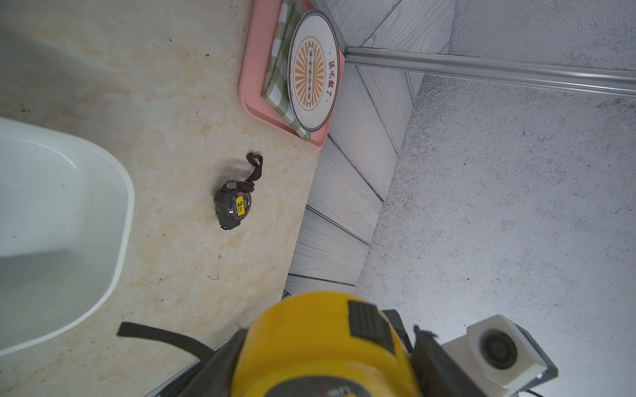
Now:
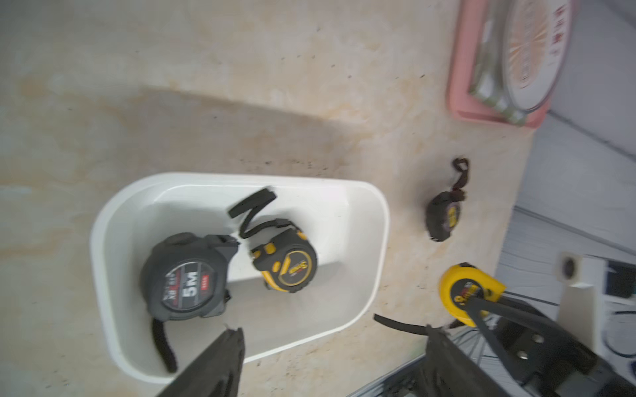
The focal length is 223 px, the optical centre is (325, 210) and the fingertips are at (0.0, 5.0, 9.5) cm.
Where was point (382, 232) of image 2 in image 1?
[125, 214]
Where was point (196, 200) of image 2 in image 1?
out of view
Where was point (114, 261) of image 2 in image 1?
out of view
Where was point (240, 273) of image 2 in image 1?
out of view
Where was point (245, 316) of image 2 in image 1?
out of view
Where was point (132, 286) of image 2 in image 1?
out of view
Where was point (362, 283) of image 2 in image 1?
[97, 280]
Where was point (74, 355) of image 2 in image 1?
out of view
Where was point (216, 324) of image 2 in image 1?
out of view
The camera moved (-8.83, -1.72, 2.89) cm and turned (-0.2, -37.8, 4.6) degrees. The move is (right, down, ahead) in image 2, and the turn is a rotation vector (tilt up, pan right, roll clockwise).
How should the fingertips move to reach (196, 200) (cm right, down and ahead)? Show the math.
In image 1: out of view, so can't triangulate
Depth ~ 21.1 cm
Right of the camera = (x - centre x) * depth / focal length = (196 - 325) * 21.1 / 223 = -12.2 cm
Down from the camera = (y - centre y) * depth / focal length = (200 - 210) * 21.1 / 223 = -0.9 cm
Offset = (right, down, depth) - fingertips = (-12.2, -0.9, 21.1) - (0.0, 5.0, 9.5) = (-12.2, -5.9, 11.6) cm
Would the fingertips close on that exact spot? no
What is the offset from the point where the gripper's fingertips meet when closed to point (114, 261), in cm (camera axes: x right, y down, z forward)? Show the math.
In image 1: out of view, so can't triangulate
Depth ~ 15.2 cm
Right of the camera ~ -14.5 cm
Down from the camera ~ 3.2 cm
Offset = (right, down, depth) - fingertips = (-14.5, 3.2, 15.2) - (0.0, 5.0, 9.5) = (-14.5, -1.8, 5.7) cm
Would the fingertips close on that exact spot? no
